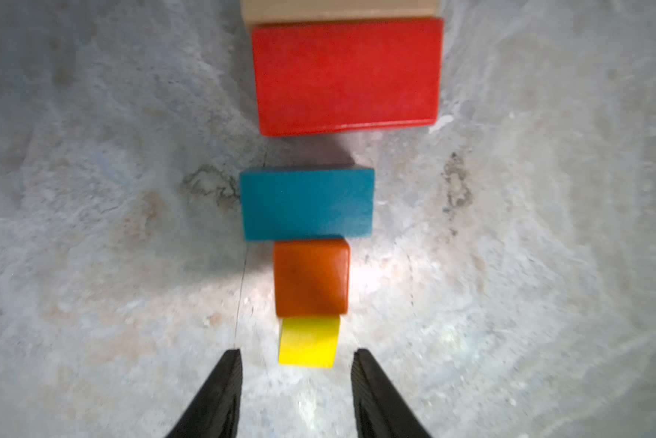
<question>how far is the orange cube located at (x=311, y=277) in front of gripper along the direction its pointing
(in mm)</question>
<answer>Approximately 15mm.</answer>
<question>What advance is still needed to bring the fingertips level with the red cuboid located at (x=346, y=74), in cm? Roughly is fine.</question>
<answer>3cm or so.</answer>
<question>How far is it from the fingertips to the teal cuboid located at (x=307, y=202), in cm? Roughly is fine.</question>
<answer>About 6cm straight-line.</answer>
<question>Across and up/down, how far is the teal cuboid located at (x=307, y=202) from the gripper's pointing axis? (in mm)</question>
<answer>It's 5mm right and 51mm up in the gripper's frame.</answer>
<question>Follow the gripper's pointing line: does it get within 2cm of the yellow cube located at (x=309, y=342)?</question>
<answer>yes</answer>
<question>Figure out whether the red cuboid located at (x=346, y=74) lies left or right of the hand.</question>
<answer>The red cuboid located at (x=346, y=74)? right.</answer>
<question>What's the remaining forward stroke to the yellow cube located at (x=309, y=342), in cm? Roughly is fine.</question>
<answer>1cm from the fingertips.</answer>
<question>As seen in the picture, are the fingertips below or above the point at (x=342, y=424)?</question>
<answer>The fingertips appear above the point at (x=342, y=424) in the picture.</answer>
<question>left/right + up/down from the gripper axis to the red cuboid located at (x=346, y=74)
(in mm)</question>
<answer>Aligning the claw with the red cuboid located at (x=346, y=74) in the gripper frame takes 16mm right and 91mm up.</answer>
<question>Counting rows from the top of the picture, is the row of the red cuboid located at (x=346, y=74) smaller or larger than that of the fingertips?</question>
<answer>The row number is smaller for the red cuboid located at (x=346, y=74).</answer>
